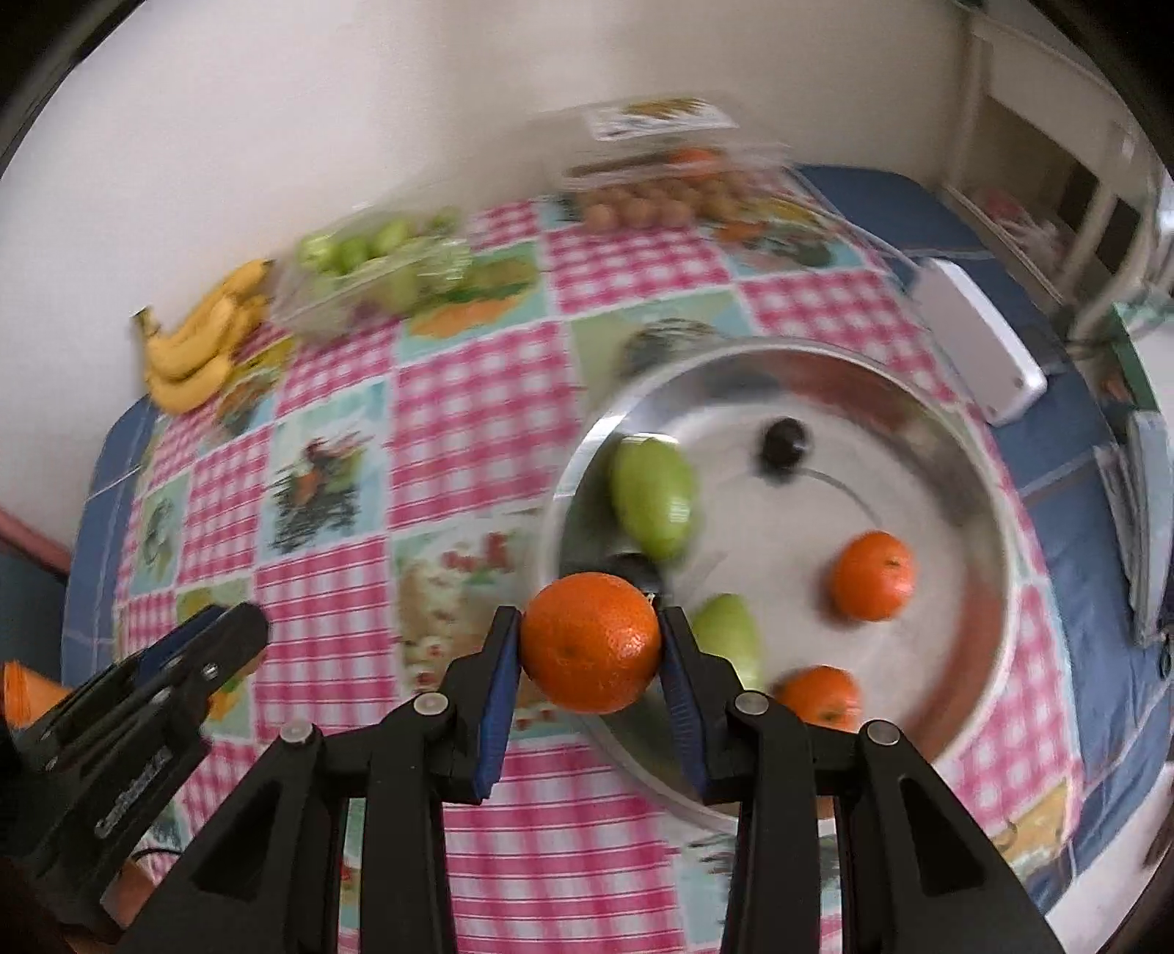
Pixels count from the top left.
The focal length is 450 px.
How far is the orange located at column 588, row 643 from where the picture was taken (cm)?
about 9.9 cm
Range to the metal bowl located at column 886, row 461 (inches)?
about 7.9 in
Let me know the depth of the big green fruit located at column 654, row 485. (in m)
about 0.190 m
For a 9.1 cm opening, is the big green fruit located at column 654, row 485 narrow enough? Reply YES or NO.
YES
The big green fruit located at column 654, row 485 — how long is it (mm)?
about 53 mm
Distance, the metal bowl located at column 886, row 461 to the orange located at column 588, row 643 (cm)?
about 19.8 cm
